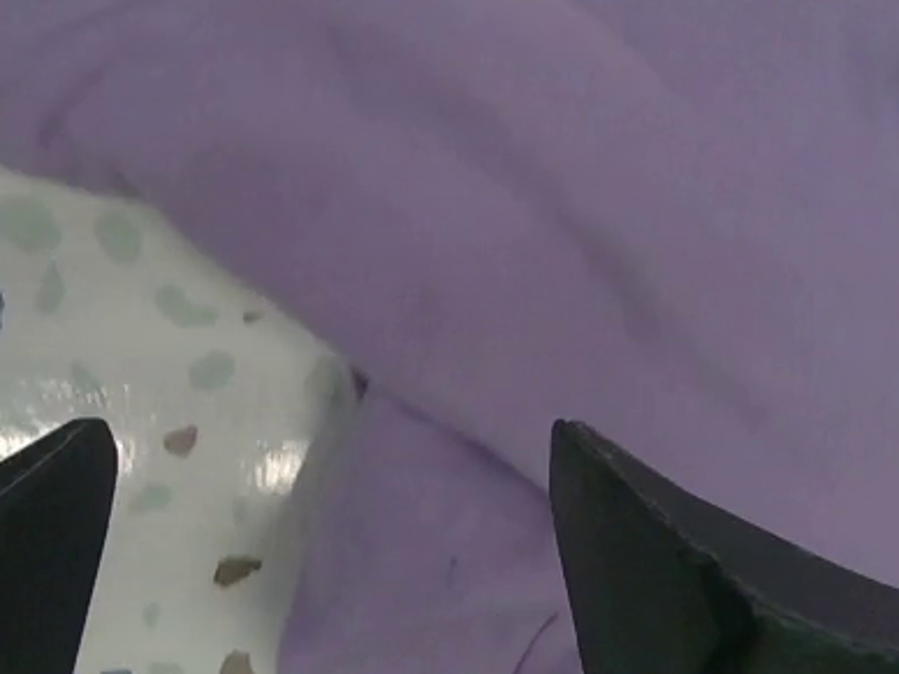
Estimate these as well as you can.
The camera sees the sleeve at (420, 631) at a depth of 263 mm.
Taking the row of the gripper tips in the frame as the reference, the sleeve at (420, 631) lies below it.
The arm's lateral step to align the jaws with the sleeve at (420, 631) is 21 mm right.
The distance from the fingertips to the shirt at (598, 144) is 150 mm.
